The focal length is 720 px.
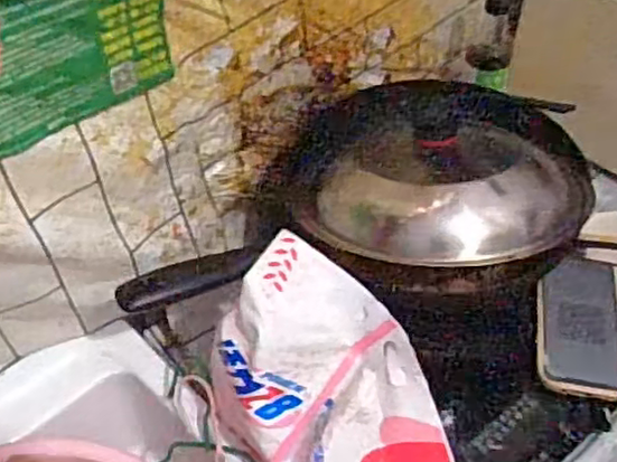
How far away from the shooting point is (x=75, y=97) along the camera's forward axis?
588 mm

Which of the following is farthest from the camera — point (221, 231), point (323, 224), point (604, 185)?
point (604, 185)

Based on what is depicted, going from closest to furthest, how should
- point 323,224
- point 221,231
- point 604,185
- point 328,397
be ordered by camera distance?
point 328,397 < point 323,224 < point 221,231 < point 604,185

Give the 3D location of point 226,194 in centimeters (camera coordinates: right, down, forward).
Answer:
(-9.3, -4.0, 77.9)

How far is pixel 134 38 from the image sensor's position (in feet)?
1.966

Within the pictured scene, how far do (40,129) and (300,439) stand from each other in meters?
0.342

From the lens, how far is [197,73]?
2.194ft

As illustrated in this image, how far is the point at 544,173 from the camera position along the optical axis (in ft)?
2.265

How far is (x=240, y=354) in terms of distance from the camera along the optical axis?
0.597 meters

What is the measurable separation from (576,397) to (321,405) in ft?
0.830

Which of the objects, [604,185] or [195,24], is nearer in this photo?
[195,24]

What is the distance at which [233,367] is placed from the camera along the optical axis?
23.75 inches

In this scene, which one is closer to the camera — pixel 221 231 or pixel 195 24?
pixel 195 24

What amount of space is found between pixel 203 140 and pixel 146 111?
8.5 centimetres

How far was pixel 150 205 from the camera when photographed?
70.4cm

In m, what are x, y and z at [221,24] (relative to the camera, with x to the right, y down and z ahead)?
(-0.084, -0.192, 0.658)

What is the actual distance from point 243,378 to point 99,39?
1.003 ft

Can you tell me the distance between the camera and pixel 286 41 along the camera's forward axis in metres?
0.734

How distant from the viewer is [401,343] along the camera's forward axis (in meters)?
0.579

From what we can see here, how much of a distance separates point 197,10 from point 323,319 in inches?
11.57

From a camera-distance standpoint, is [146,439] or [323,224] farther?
[146,439]

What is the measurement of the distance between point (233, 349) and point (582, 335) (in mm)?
343

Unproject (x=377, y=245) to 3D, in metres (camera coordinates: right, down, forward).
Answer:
(0.061, 0.014, 0.677)
